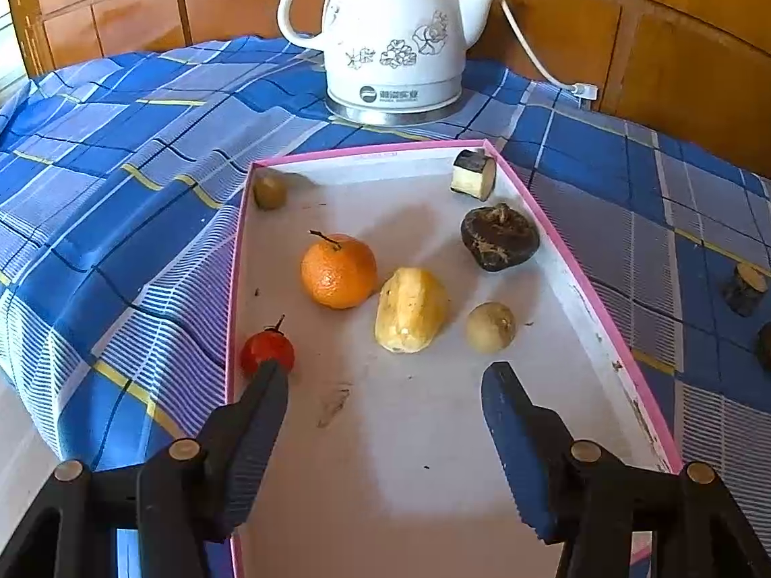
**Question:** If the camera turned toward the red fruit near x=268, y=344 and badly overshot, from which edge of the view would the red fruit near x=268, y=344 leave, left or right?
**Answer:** right

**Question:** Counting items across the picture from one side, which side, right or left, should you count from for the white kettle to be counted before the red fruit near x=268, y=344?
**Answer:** right

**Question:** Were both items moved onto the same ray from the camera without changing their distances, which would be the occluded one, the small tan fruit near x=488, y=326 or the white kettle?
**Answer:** the white kettle

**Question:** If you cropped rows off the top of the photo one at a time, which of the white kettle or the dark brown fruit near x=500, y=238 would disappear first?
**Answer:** the white kettle

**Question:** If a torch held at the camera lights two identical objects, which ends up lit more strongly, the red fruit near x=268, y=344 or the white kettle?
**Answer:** the red fruit

